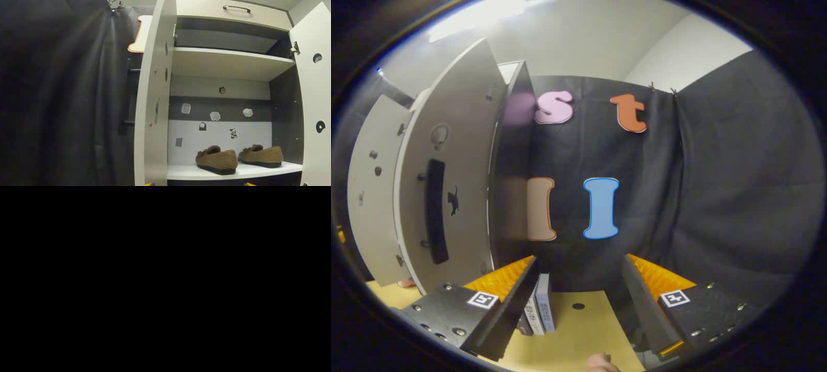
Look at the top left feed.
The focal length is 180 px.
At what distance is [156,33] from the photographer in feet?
0.912

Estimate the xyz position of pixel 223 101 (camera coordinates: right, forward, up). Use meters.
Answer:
(0.257, 0.733, -0.038)

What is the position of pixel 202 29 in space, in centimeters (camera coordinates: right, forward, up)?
(14.1, 65.1, 30.2)

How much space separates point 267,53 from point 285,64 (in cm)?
22.6

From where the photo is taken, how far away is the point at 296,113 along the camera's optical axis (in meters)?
0.481

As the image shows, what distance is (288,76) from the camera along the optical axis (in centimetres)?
55.1

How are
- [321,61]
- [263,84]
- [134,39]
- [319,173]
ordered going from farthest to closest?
[134,39] → [263,84] → [321,61] → [319,173]

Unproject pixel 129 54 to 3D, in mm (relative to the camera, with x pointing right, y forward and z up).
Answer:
(-204, 906, 240)

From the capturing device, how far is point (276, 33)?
56.6 centimetres

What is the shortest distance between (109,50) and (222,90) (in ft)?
2.152

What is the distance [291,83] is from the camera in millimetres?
525

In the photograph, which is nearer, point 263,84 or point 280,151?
point 280,151

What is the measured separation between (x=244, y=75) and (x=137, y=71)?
0.529 meters

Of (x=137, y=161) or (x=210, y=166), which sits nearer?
(x=137, y=161)

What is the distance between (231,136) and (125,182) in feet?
1.912

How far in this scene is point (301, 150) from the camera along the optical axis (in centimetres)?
40.6

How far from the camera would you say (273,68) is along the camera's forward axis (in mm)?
584

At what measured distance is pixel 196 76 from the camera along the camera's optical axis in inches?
30.63

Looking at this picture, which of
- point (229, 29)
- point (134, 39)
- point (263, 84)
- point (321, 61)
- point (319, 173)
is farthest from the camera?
point (134, 39)

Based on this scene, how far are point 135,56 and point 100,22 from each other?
339mm

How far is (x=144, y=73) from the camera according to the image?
0.248 metres

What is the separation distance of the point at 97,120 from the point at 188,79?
1.584 feet
